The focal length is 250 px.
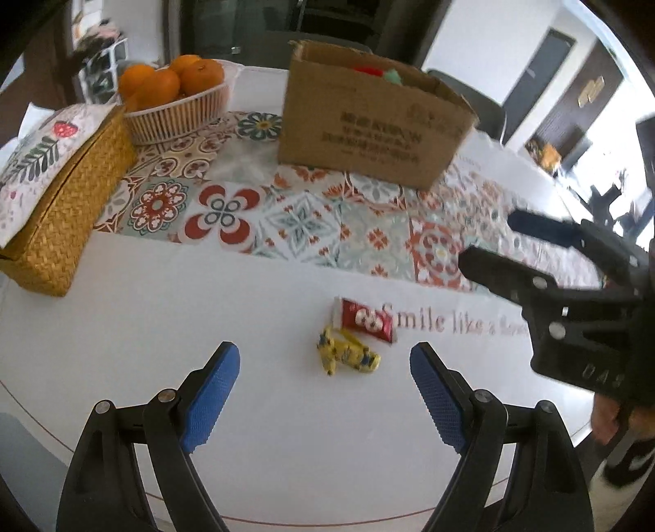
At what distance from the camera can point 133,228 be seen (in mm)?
235

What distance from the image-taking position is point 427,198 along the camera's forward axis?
1.151 feet

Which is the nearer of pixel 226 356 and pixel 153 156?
pixel 226 356

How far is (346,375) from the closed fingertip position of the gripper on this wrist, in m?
0.106

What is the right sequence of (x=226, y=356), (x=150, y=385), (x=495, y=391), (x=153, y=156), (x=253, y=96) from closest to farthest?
(x=226, y=356)
(x=150, y=385)
(x=495, y=391)
(x=153, y=156)
(x=253, y=96)

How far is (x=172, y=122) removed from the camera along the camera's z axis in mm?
272

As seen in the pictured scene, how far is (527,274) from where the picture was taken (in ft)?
0.270

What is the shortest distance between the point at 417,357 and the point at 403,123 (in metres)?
0.267

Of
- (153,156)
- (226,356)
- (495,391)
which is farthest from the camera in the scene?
(153,156)

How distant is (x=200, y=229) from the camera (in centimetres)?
25.2

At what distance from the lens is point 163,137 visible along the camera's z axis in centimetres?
29.0

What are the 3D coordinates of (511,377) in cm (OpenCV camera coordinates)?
(25.2, 13.3, 25.1)

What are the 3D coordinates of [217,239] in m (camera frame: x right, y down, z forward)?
(-0.115, -0.042, 0.252)

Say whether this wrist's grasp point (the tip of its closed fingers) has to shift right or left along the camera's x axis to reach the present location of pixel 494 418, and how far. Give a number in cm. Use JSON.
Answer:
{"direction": "right", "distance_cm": 5.5}

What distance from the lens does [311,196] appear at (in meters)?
0.301

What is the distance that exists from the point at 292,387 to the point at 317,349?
43 mm

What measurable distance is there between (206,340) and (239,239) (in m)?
0.111

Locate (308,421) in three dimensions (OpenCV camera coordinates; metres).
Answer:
(-0.015, 0.125, 0.195)

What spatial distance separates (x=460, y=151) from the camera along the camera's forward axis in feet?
1.533

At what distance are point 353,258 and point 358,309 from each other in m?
0.067

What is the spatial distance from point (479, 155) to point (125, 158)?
73.8 cm

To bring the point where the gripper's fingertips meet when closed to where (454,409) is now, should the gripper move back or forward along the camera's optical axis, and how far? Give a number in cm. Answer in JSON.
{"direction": "back", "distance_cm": 6.2}

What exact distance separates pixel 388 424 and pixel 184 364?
197 mm

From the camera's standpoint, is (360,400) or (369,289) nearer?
(360,400)

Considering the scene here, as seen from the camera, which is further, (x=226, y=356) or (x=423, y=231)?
(x=423, y=231)

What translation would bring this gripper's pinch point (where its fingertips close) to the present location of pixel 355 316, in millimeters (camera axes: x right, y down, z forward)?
(28, 0, 93)

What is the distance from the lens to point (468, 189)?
1.299 ft
